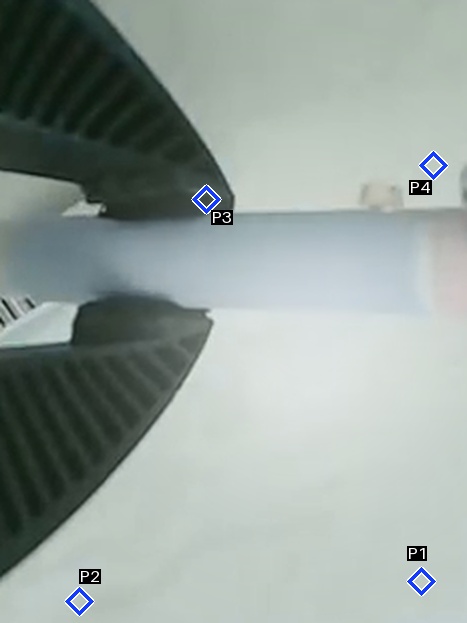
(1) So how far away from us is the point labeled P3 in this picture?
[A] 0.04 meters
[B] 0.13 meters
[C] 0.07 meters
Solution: [B]
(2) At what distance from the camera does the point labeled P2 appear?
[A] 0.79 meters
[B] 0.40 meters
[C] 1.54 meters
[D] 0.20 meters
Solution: [D]
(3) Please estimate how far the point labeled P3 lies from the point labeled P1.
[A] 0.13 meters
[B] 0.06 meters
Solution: [A]
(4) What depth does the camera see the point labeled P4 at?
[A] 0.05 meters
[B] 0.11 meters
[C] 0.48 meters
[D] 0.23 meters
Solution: [D]
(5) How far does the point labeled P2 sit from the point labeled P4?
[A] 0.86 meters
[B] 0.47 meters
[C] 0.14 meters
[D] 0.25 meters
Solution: [C]
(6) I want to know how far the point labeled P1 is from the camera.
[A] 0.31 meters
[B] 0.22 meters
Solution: [B]
